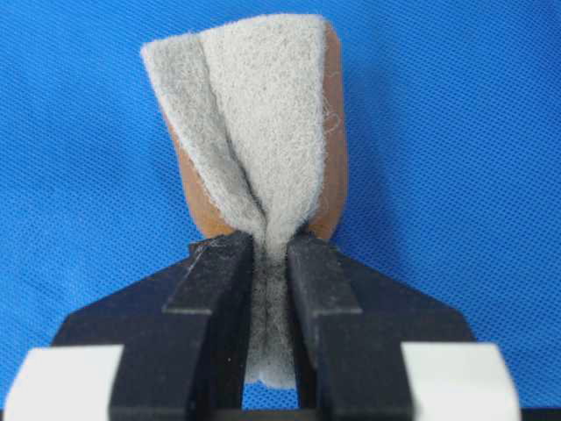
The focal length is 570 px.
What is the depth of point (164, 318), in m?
0.08
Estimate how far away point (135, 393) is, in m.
0.07
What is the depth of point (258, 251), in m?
0.15
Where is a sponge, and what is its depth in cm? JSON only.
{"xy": [248, 89], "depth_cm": 15.4}
